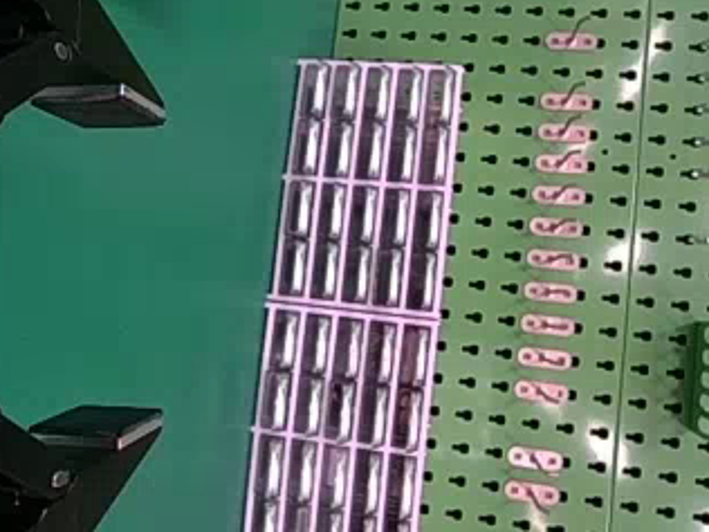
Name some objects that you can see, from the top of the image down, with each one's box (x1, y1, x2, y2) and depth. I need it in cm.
pink plastic clip: [545, 31, 599, 52]; 76.4 cm
pink plastic clip: [541, 92, 595, 112]; 75.5 cm
pink plastic clip: [538, 123, 592, 144]; 75.0 cm
pink plastic clip: [536, 150, 590, 175]; 74.6 cm
pink plastic clip: [532, 186, 588, 207]; 74.5 cm
silver metal part: [361, 186, 379, 242]; 62.8 cm
pink plastic clip: [530, 218, 583, 238]; 74.1 cm
pink plastic clip: [527, 249, 581, 272]; 74.1 cm
pink plastic clip: [525, 281, 579, 303]; 73.6 cm
pink plastic clip: [523, 314, 577, 337]; 73.4 cm
pink plastic clip: [518, 348, 572, 370]; 73.1 cm
silver metal part: [305, 379, 323, 435]; 61.4 cm
pink plastic clip: [514, 382, 570, 406]; 72.2 cm
silver metal part: [370, 388, 390, 447]; 59.8 cm
silver metal part: [265, 440, 285, 498]; 61.4 cm
pink plastic clip: [507, 447, 563, 476]; 71.5 cm
pink plastic clip: [505, 480, 561, 510]; 71.3 cm

